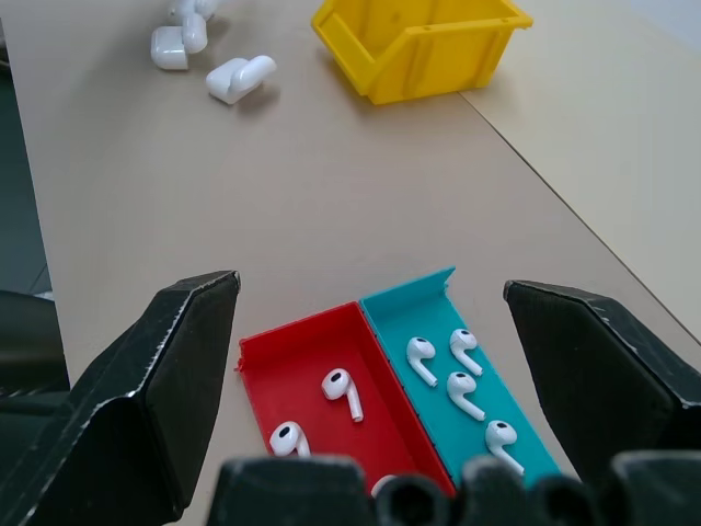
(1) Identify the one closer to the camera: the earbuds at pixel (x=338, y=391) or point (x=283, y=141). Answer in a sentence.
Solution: Depth-wise, of the earbuds at pixel (x=338, y=391) and point (x=283, y=141), the nearer is the earbuds at pixel (x=338, y=391).
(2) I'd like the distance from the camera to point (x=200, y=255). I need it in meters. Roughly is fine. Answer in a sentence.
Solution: Point (x=200, y=255) has a depth from the camera of 0.29 m.
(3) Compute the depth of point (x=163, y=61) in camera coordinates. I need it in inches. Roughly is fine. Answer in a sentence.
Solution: From where the picture was taken, point (x=163, y=61) is about 15 in away.
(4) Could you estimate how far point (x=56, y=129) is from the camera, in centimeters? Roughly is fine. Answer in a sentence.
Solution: Point (x=56, y=129) appears at a camera distance of 34 cm.
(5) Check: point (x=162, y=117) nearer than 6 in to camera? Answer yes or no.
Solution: No
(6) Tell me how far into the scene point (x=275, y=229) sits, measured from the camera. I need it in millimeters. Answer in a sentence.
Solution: Point (x=275, y=229) is at a depth of 311 mm.
